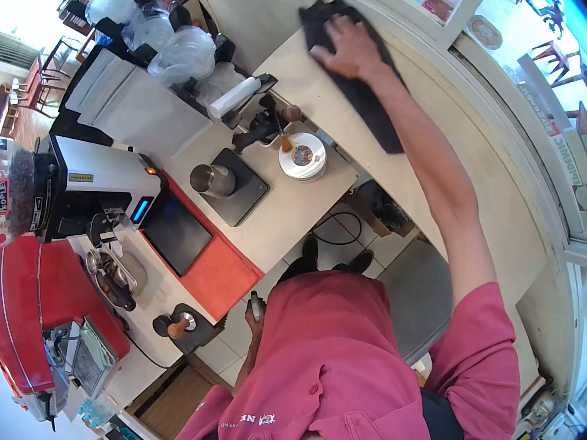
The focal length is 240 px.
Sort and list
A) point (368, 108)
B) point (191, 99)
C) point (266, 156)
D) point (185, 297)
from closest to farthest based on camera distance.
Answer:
point (368, 108) < point (191, 99) < point (266, 156) < point (185, 297)

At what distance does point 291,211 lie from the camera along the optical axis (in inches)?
21.21

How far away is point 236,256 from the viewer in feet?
1.813

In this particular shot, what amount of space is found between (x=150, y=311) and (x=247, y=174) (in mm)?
527

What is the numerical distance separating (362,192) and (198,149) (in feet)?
2.751

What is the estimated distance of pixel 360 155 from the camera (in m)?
0.401

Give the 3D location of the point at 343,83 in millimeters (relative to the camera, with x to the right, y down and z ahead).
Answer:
(90, -240, 365)

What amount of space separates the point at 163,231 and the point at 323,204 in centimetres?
42.0

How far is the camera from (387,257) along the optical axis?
1.395 metres

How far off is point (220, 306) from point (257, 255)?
0.179m

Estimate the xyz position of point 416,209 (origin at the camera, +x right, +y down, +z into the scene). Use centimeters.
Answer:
(22.3, -2.0, 39.2)

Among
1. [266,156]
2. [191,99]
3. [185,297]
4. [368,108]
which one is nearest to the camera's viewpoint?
[368,108]

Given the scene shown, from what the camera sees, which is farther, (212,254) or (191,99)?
(212,254)

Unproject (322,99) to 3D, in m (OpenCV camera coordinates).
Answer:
(0.055, -0.221, 0.397)

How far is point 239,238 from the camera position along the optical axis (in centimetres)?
55.2

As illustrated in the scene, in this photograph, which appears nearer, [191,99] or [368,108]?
[368,108]

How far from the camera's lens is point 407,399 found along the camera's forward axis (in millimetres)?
164

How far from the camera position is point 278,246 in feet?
1.791

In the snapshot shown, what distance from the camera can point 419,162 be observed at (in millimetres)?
290

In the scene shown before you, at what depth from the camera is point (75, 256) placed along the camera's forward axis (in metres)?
0.602

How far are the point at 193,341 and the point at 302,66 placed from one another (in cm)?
76.1

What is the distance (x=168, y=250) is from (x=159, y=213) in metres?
0.103
